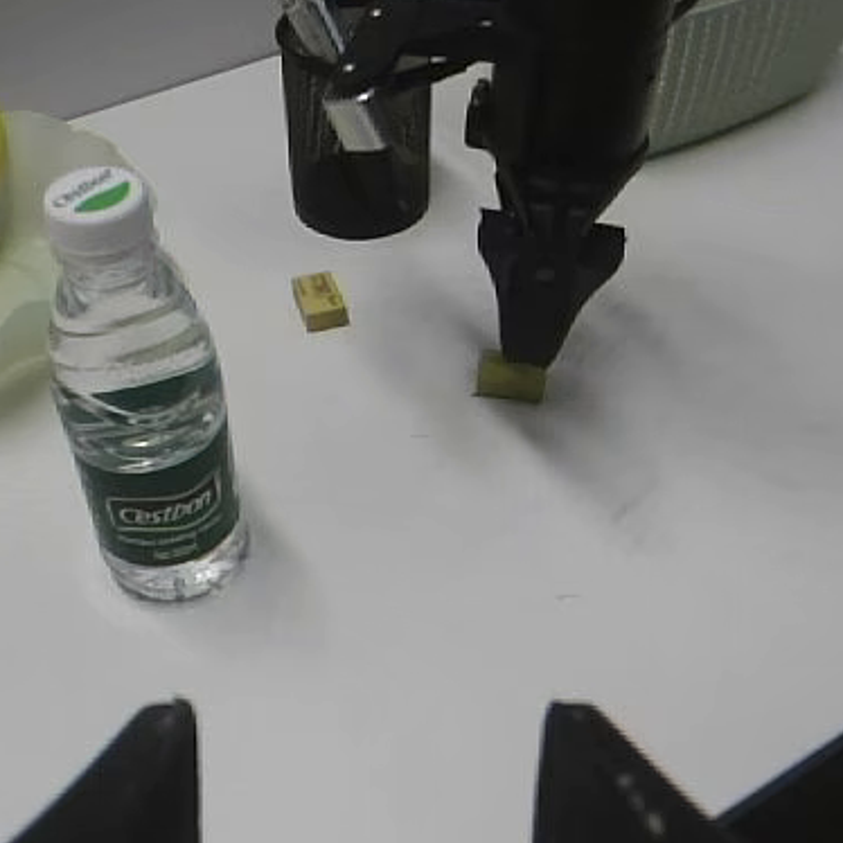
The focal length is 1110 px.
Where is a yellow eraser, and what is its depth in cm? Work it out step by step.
Position in the image: (506, 379)
Endpoints: (477, 371), (544, 381)
Size in the image = √((544 - 477)² + (381 - 371)²) = 68 px
Actual size ≈ 3.1 cm
Depth = focal length · actual size / size in the image = 1110 · 3.1 / 68 = 50.6 cm
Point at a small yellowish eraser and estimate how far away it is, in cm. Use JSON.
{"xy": [316, 289], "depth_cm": 55.9}
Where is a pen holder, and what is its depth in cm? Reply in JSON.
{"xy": [350, 197], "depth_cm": 59.1}
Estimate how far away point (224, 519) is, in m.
0.425
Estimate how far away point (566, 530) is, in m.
0.457
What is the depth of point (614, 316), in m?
0.549
